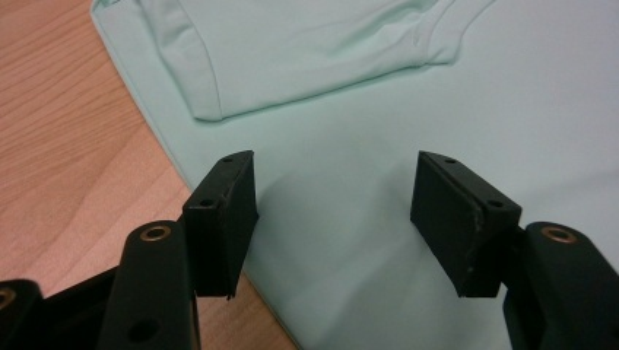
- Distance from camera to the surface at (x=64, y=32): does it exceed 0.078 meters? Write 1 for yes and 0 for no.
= 1
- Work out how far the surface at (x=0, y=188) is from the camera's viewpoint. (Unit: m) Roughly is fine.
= 0.11
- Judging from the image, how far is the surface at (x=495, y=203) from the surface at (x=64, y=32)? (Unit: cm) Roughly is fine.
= 19
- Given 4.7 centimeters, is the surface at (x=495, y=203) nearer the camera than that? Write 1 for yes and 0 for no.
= 0
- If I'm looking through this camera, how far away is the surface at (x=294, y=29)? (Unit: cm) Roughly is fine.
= 14
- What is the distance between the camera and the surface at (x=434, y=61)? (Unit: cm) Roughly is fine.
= 13
